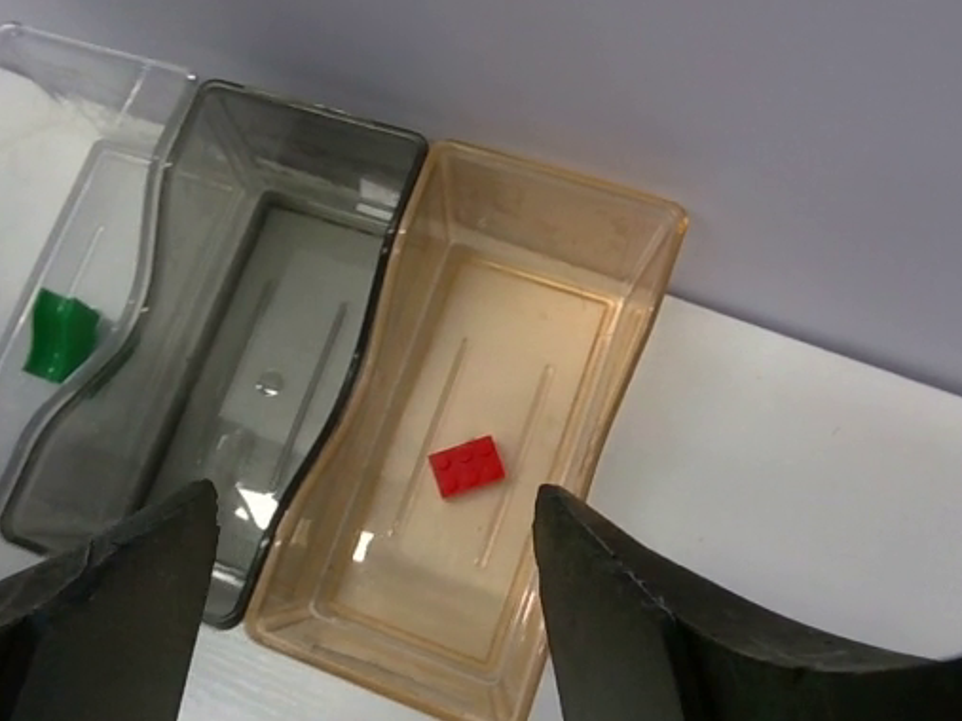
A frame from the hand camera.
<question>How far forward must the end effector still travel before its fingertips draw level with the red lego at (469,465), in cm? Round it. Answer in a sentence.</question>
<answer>Along where the gripper points, the separation between its tips and the red lego at (469,465) is 7cm.</answer>
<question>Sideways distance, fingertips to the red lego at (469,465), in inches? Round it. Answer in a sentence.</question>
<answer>Centering the tool tip on the red lego at (469,465) calls for a sideways translation of 1in to the right.</answer>
